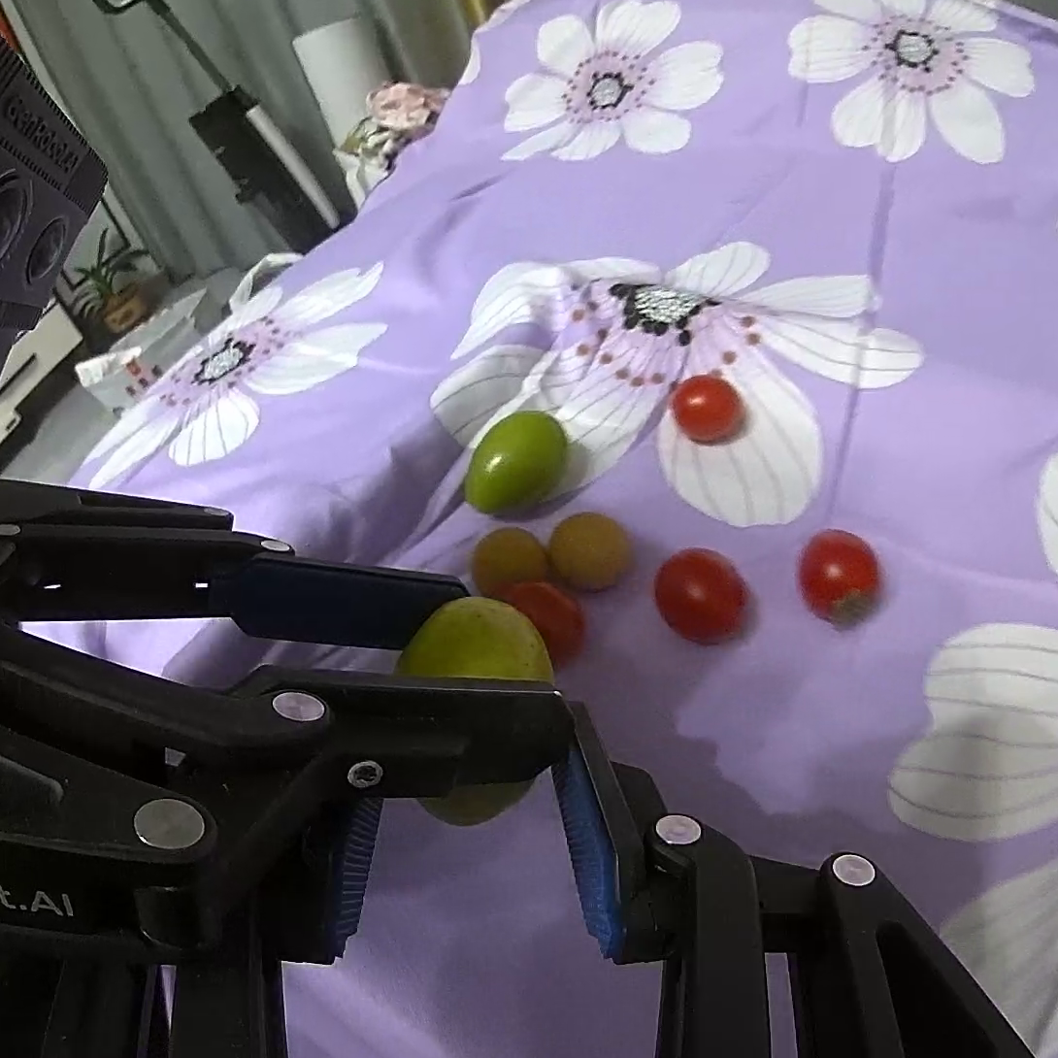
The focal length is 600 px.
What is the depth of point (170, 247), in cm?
168.7
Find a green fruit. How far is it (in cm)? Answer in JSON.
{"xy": [519, 461], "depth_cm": 20.5}
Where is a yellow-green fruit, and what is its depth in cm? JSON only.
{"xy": [589, 552], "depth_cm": 18.0}
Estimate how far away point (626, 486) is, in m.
0.21
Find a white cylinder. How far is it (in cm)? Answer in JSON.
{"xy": [341, 62], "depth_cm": 76.7}
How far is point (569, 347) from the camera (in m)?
0.25
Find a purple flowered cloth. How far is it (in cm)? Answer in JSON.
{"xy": [611, 259], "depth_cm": 32.1}
